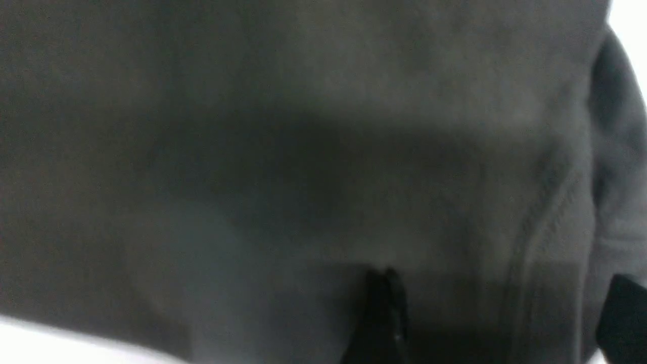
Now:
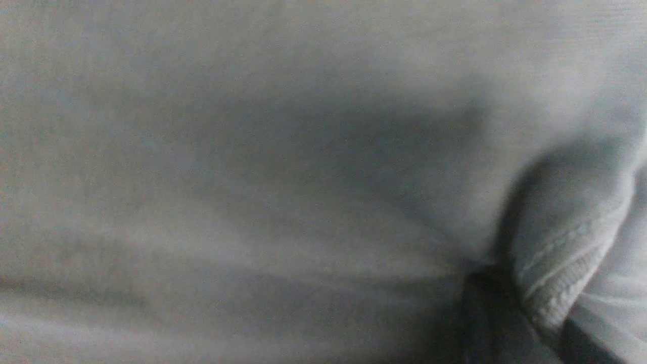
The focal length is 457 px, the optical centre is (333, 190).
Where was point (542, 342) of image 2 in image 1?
on the gripper
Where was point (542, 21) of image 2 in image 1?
out of view
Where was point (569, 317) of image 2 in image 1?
on the gripper
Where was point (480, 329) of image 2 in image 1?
on the gripper
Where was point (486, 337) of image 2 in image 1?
on the gripper
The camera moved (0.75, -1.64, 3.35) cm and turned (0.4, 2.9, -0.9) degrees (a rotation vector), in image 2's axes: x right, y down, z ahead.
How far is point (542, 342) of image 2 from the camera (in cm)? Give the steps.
In image 1: it moves with the camera, so can't triangulate
Estimated depth ≈ 8.3 cm
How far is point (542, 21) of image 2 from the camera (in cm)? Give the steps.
In image 1: out of view, so can't triangulate
Estimated depth ≈ 10.7 cm
